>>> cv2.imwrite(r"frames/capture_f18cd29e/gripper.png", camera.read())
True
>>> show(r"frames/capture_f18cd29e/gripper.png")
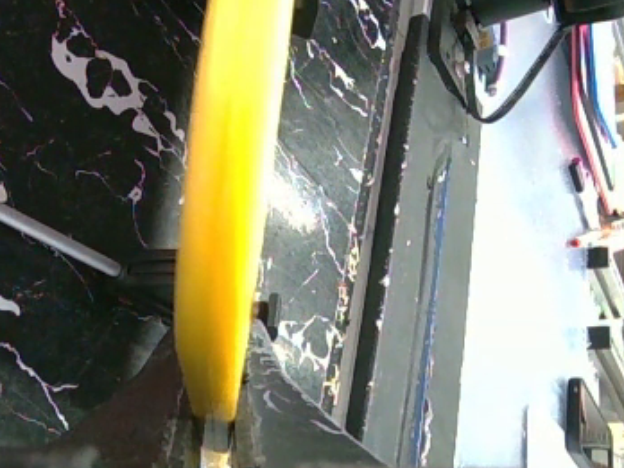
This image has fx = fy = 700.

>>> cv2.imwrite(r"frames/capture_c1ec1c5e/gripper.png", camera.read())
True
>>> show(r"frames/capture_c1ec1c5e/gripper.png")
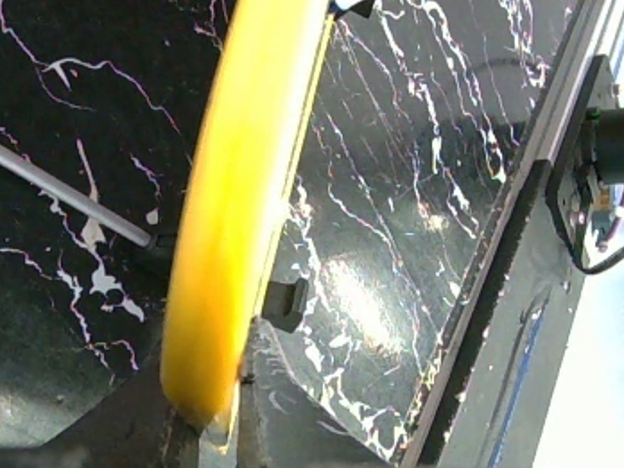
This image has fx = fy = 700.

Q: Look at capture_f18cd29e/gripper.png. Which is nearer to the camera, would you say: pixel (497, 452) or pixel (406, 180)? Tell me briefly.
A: Going with pixel (406, 180).
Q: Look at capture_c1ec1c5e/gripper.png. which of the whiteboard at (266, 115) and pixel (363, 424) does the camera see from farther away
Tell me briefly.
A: Pixel (363, 424) is the more distant one.
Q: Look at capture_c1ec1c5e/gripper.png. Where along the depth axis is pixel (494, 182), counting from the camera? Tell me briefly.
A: Depth: 484 mm.
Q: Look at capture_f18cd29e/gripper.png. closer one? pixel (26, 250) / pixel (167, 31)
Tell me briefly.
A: Pixel (26, 250) is in front.
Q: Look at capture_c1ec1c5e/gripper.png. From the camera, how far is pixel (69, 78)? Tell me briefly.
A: I'd estimate 215 mm.
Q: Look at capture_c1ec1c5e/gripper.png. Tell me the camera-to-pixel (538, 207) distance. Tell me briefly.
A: Pixel (538, 207) sits about 536 mm away.
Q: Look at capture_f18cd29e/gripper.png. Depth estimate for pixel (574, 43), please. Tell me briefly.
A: Roughly 947 mm from the viewpoint.
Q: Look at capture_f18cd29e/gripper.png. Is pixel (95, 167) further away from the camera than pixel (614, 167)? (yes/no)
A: no
